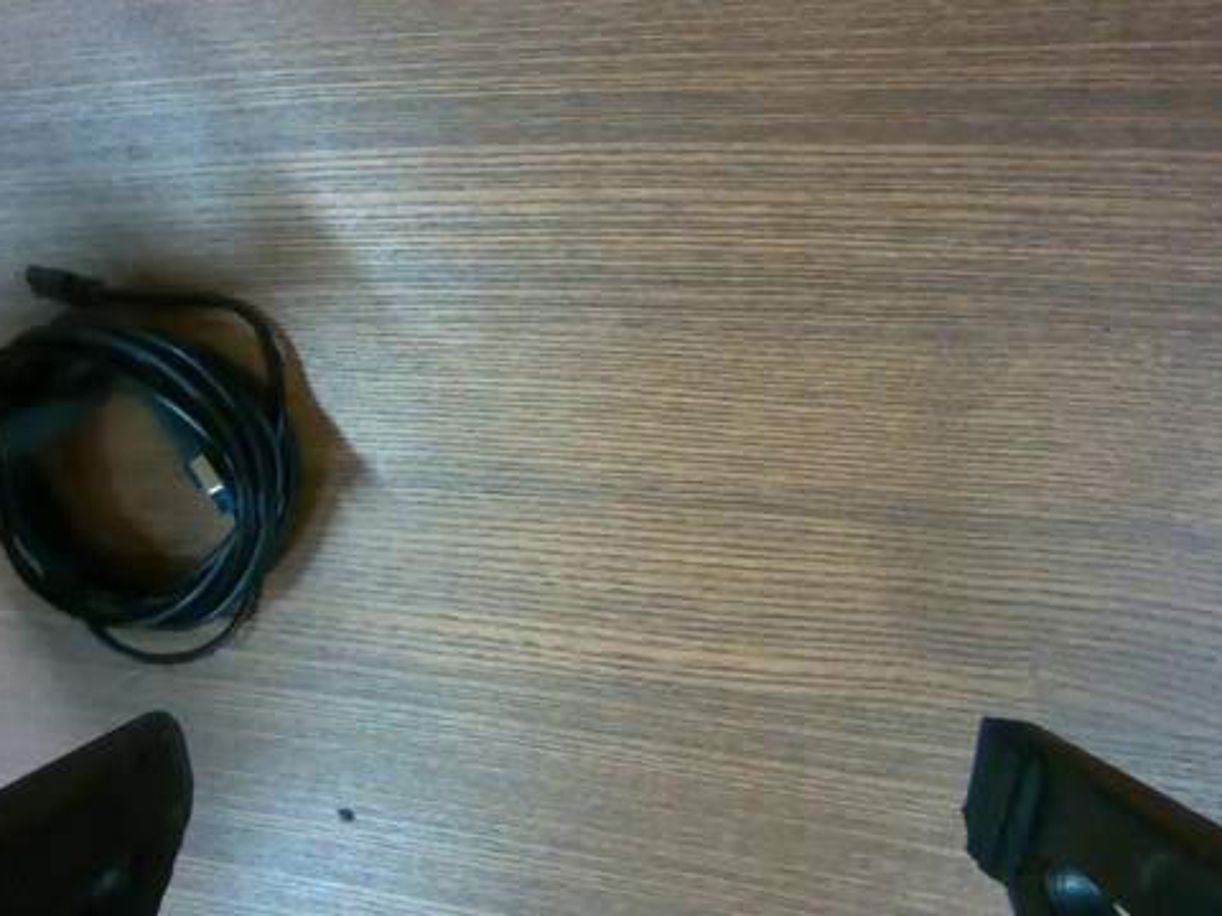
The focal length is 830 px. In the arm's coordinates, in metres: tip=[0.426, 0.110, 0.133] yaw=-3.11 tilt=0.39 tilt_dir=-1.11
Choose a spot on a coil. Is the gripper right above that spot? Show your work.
Coil: pixel (143, 484)
Spot straight below the gripper: (680, 543)
Gap right in the image ≈ -0.176 m
Gap up in the image ≈ 0.012 m
Image right, in the arm's axes = (cos(yaw), sin(yaw)) = (cos(-3.11), sin(-3.11)) = (-1.000, -0.032)
Image up, in the arm's axes = (-sin(yaw), cos(yaw)) = (0.032, -1.000)
Move = gap right · image right + gap up · image up = -0.176 · (-1.000, -0.032) + 0.012 · (0.032, -1.000) = (0.176, -0.006) m
Target = tip + move = (0.426, 0.110) + (0.176, -0.006) = (0.602, 0.104) m
Length of the move = √(0.176² + (-0.006)²) = 0.176 m
Lined up (within 0.02 m)? 0.176 ≥ 0.02, so no
